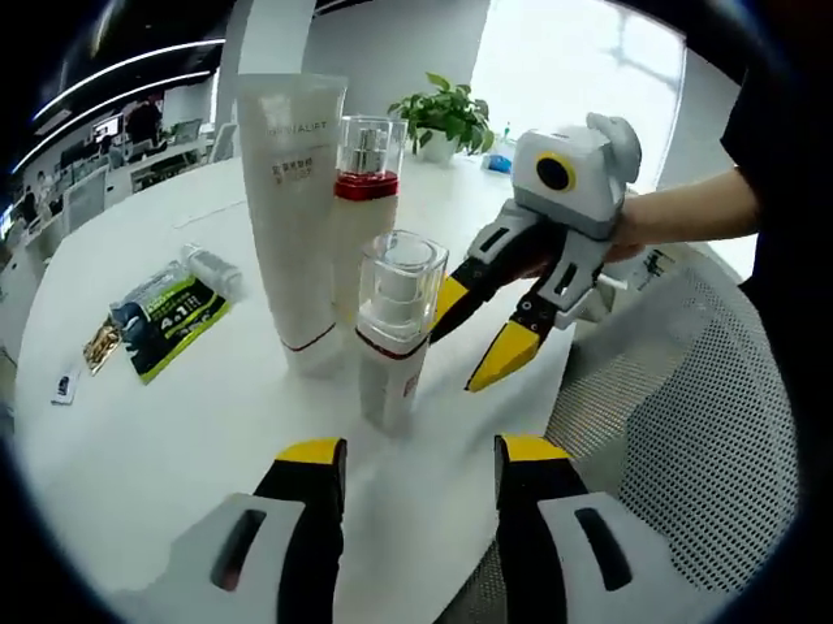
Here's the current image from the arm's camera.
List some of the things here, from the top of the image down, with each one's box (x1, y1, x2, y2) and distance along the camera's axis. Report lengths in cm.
green potted plant: [388, 73, 495, 164]; 76.8 cm
white squeeze tube: [237, 74, 346, 376]; 8.6 cm
gray mesh chair: [208, 124, 237, 162]; 121.9 cm
clear cap pump bottle: [355, 230, 448, 436]; 10.0 cm
clear plastic bottle: [181, 243, 242, 302]; 21.1 cm

